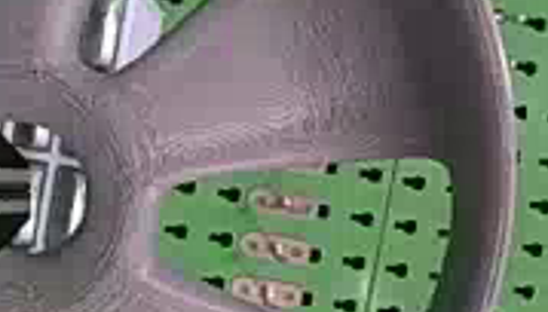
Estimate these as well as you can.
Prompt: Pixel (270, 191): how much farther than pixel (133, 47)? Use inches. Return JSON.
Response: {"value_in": 5.2}

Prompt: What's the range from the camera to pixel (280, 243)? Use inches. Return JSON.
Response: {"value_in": 28.7}

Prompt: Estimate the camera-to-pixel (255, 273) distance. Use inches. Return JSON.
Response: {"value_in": 28.7}

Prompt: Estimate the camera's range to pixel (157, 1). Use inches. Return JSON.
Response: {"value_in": 28.5}

